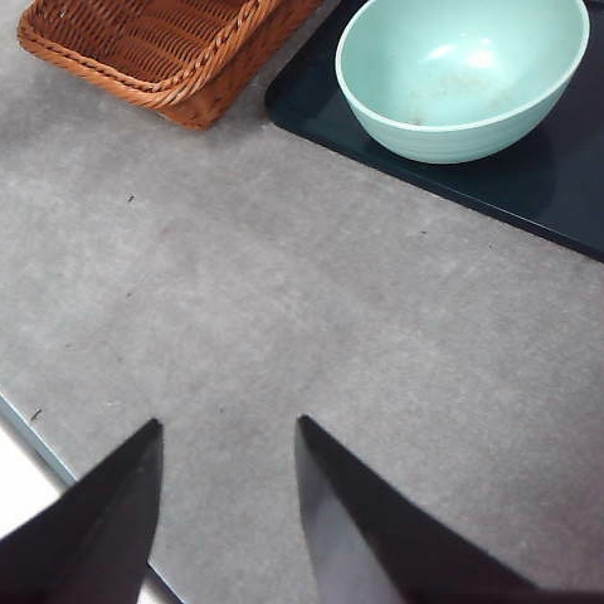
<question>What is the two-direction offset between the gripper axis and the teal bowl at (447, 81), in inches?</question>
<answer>right by 5.3 inches, up by 2.8 inches</answer>
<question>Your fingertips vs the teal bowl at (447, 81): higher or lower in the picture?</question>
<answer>lower</answer>
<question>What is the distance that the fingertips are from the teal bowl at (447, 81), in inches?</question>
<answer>12.0 inches</answer>
